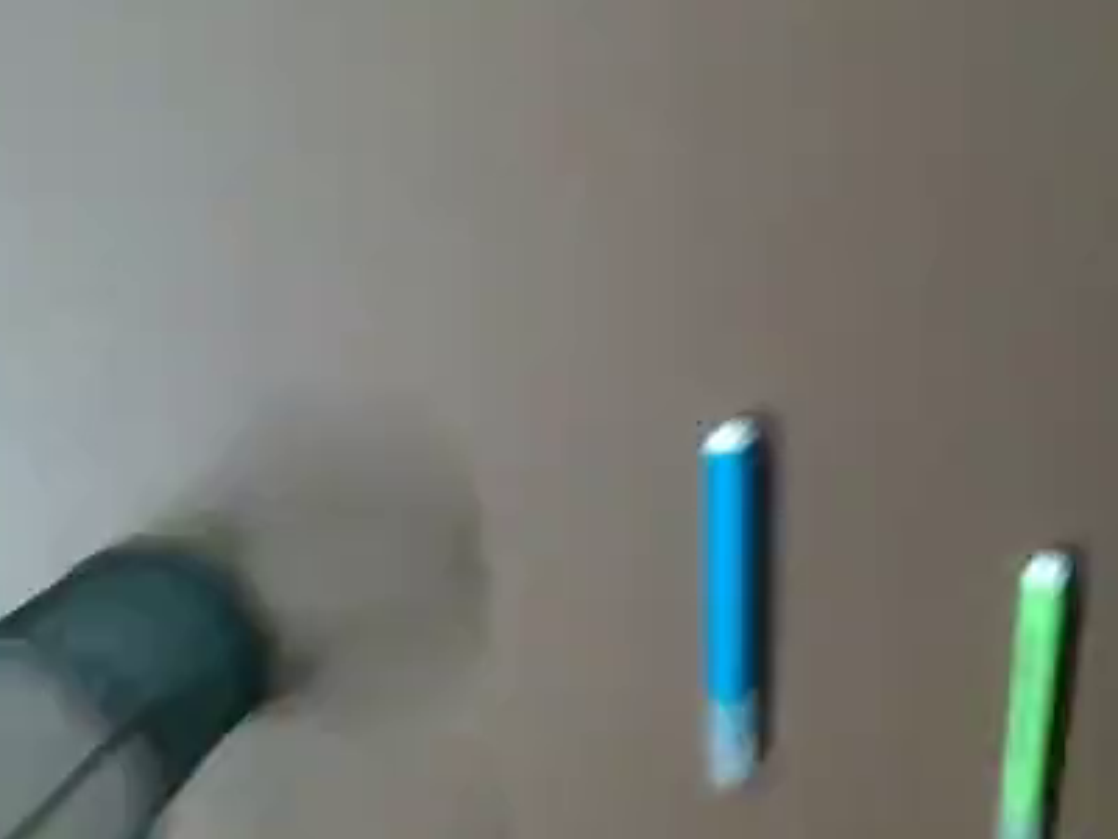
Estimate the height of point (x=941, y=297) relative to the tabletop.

0.0cm.

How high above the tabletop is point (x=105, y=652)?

5.5cm.

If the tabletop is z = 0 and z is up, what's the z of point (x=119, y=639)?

4.6cm.

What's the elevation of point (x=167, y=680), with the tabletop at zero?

4.6cm.

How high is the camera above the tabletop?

34.8cm.

